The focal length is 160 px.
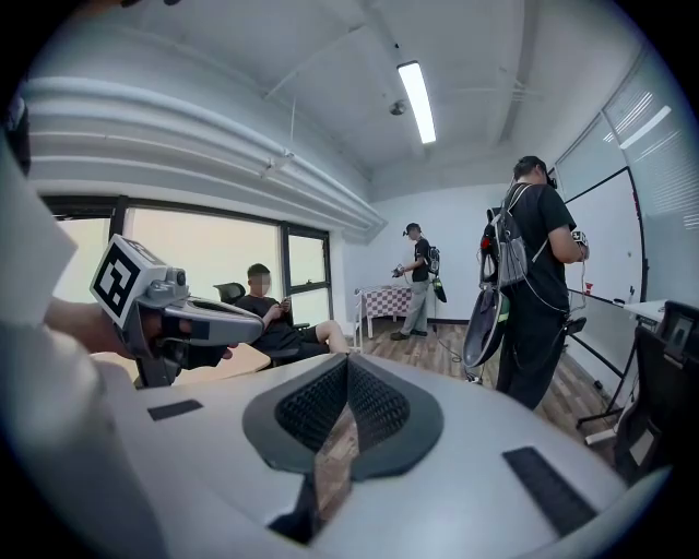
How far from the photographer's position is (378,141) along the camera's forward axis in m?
2.393

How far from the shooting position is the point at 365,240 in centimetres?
342.8

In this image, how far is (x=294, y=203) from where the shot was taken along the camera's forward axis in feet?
5.721

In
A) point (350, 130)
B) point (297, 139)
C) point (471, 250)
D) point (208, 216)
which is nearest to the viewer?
point (208, 216)

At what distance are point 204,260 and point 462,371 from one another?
9.194 ft

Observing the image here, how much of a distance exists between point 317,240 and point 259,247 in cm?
101.3

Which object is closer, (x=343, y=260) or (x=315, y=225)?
(x=315, y=225)

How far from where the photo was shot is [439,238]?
8.819ft

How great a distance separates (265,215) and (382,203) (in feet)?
7.758

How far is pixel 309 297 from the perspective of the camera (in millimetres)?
2434

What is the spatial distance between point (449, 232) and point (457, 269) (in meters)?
0.662

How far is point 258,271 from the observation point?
49.72 inches

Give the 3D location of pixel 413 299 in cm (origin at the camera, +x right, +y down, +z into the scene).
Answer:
(95.2, 34.3, 236.6)

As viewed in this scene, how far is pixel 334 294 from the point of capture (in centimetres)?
282.5

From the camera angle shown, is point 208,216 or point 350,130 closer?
point 208,216

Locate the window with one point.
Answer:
[218, 256]

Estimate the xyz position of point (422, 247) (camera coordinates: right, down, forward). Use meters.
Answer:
(1.030, -0.420, 2.221)

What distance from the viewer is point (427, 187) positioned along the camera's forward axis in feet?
8.901
